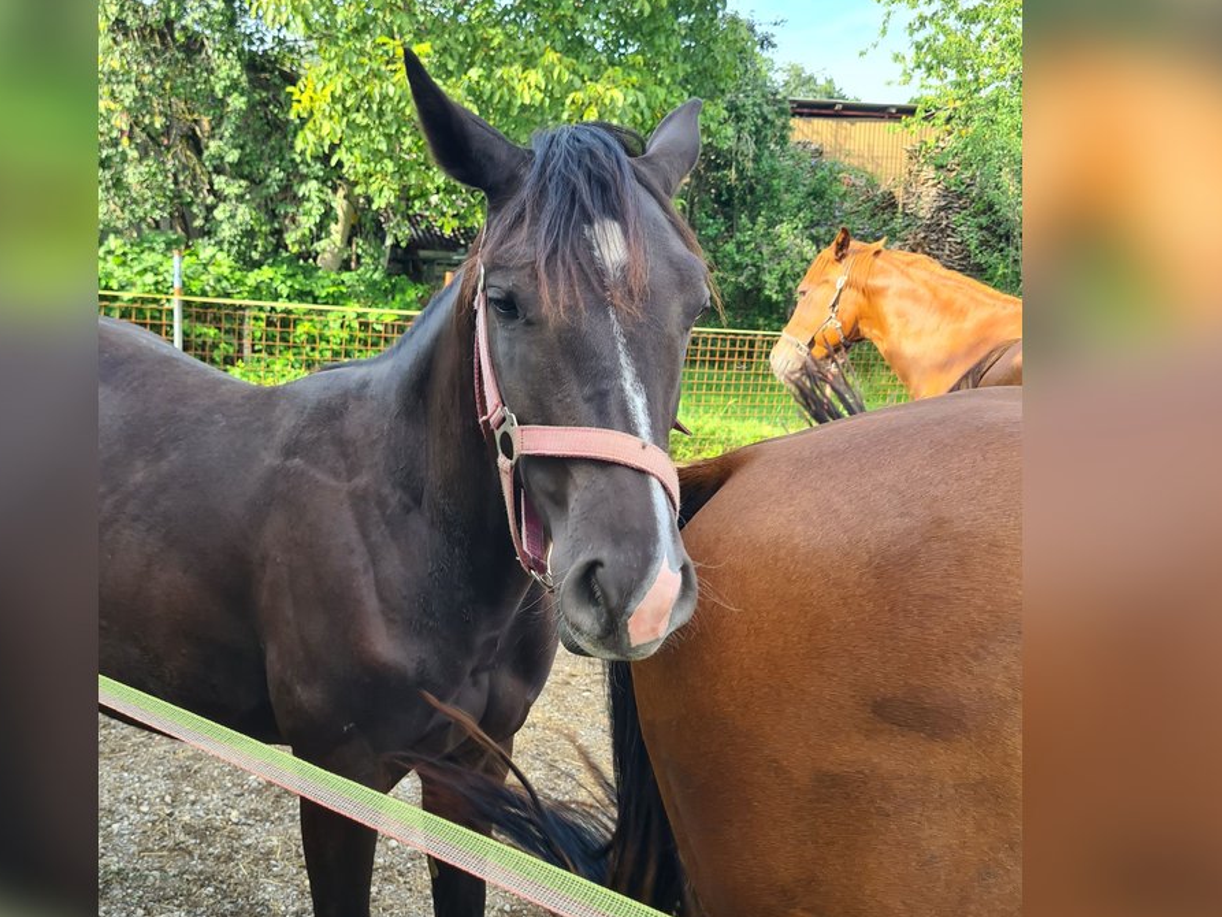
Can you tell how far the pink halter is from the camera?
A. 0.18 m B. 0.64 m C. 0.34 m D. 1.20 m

D

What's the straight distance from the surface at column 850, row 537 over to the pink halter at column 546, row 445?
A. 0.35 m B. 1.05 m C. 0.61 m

A

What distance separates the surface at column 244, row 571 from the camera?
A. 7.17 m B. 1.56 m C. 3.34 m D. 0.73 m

B

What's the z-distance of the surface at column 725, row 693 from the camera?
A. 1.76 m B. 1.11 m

B

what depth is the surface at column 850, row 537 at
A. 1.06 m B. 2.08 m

A

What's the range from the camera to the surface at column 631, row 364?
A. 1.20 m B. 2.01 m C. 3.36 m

A

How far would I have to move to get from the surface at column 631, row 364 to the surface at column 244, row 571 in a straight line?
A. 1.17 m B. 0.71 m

B

